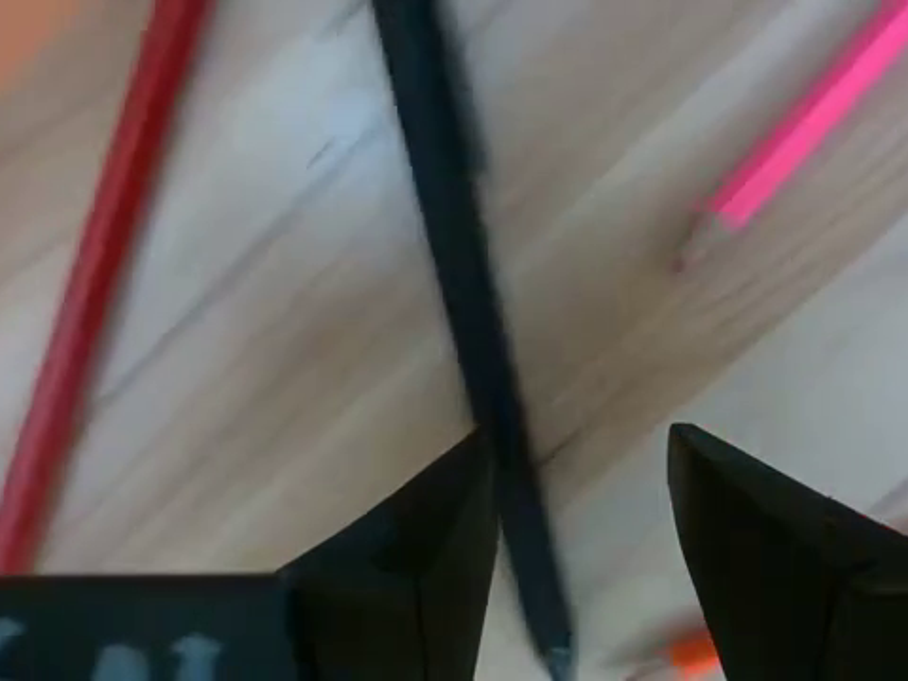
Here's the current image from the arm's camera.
Is the gripper more to the left than the pink pencil near (821,114) is? (Y/N)
Answer: Y
sideways and vertical correction to aim the gripper at the red pencil near (93,301) (centimeters)?
Answer: left by 8.8 centimetres, up by 2.6 centimetres
Is the gripper lined up with the black pen to within 1.6 centimetres? (Y/N)
Answer: N
